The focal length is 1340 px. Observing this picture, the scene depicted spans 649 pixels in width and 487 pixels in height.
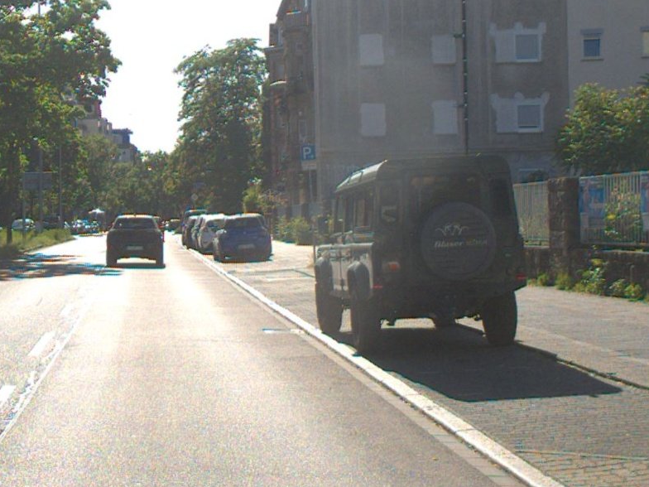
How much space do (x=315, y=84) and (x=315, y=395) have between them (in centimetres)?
6432

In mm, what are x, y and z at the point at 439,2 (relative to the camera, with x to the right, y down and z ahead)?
(6245, -12521, 73892)

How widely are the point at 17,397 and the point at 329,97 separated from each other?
207 feet

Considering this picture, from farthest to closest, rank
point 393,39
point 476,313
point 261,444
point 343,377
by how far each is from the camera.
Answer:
point 393,39
point 476,313
point 343,377
point 261,444

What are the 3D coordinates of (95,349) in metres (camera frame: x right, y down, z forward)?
(-2.61, 1.16, 15.12)

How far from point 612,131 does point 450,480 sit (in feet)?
135

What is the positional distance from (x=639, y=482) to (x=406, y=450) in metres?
1.67

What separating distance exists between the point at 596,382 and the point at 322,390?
2373mm

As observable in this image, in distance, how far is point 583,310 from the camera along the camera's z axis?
1855cm

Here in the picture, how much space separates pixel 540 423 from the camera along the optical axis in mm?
9861

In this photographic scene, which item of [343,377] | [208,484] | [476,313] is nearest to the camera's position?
[208,484]

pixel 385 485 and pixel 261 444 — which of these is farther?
pixel 261 444

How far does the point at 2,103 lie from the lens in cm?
5013

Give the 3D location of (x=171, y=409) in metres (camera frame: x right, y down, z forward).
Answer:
(-1.20, 1.25, 10.49)

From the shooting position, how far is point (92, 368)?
1326 centimetres

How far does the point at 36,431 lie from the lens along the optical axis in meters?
9.27

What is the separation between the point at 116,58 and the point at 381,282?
3503cm

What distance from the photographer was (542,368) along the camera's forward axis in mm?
12981

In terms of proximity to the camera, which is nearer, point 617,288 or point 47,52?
point 617,288

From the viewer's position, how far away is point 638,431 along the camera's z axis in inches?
369

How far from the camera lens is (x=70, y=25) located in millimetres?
47846

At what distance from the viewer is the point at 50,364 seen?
44.9 ft

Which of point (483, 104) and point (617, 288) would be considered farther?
point (483, 104)
